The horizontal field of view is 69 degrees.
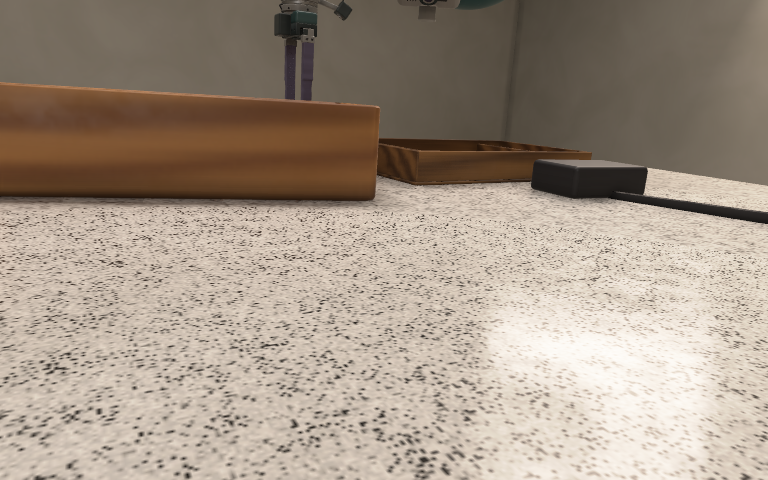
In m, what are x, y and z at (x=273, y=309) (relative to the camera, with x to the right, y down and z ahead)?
(-0.067, 0.042, 0.335)

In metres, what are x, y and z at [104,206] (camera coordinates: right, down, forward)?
(-0.297, -0.036, 0.590)

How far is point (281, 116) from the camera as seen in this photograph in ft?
2.153

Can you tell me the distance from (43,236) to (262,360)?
11.86 inches

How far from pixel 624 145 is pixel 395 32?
1425 mm

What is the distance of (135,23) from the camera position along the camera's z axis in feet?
8.604

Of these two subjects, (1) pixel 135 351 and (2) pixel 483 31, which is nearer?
(1) pixel 135 351

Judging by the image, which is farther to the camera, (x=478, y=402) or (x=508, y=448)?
(x=478, y=402)

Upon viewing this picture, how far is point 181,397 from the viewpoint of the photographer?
0.233 metres

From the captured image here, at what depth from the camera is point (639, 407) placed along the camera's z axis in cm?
24.7

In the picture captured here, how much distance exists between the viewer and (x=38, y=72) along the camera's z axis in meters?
2.498

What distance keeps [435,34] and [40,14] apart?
80.62 inches

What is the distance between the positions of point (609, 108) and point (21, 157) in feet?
9.654

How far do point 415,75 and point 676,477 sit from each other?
131.09 inches

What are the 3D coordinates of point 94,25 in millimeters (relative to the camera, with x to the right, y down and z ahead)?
(-1330, -986, 2551)

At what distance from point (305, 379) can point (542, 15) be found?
358.7cm

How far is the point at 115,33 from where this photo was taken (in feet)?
8.516

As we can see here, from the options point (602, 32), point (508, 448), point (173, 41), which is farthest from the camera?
point (602, 32)

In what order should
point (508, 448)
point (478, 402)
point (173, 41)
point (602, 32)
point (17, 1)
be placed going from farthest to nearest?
point (602, 32) → point (173, 41) → point (17, 1) → point (478, 402) → point (508, 448)

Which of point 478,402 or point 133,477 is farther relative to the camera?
point 478,402

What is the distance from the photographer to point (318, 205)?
668 mm

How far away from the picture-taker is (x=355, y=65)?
3163mm

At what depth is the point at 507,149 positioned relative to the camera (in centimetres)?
117.5
